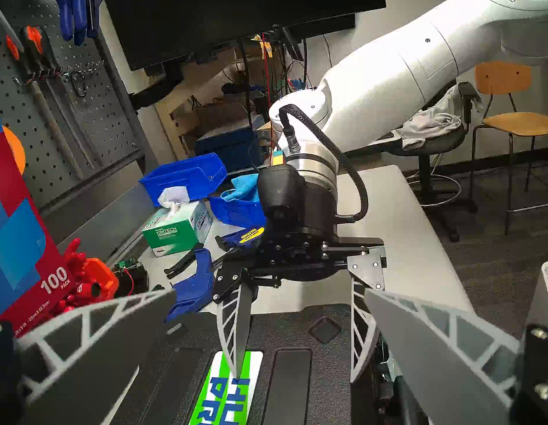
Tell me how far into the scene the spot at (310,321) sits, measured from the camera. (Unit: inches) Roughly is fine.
9 in

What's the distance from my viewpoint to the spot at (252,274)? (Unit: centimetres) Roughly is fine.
26 cm

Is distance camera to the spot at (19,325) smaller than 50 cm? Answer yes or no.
Yes

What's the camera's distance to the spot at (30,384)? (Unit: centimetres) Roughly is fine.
5 cm

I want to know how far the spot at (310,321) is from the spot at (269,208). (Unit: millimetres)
102 mm

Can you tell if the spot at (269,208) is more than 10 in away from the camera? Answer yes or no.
No

